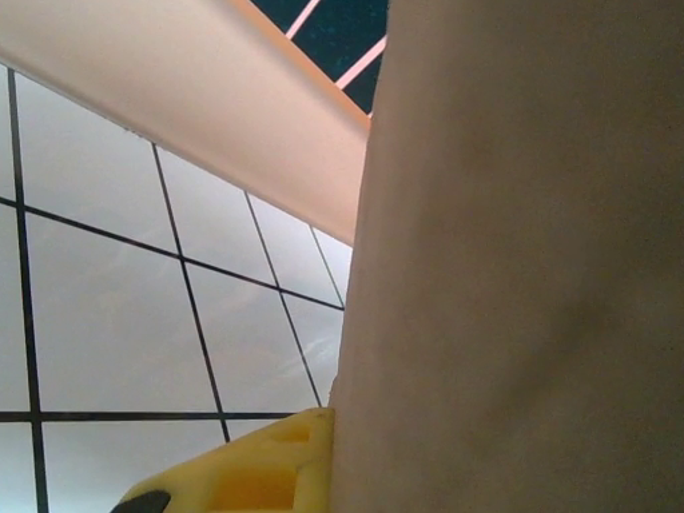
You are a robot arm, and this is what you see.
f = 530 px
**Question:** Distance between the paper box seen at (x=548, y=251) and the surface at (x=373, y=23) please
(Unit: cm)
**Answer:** 39.6 cm

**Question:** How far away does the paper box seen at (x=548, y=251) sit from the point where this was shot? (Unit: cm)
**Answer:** 4.3 cm

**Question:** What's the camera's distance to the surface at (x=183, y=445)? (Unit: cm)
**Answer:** 24.5 cm

